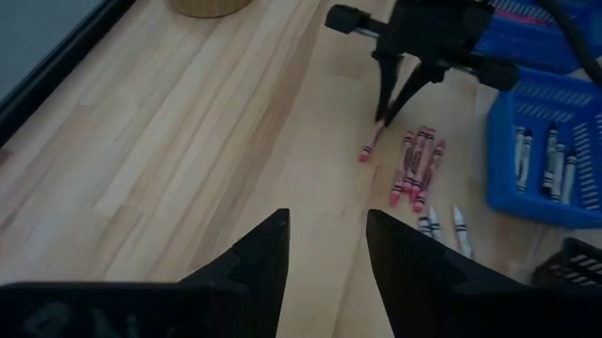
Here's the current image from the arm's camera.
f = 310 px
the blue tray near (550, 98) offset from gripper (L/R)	Right 0.26 m
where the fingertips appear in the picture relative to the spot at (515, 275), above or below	Above
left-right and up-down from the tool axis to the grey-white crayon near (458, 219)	Right 0.14 m; down 0.09 m
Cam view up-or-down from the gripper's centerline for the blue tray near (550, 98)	Up
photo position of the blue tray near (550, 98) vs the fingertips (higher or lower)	Higher
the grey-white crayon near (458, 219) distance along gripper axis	0.17 m
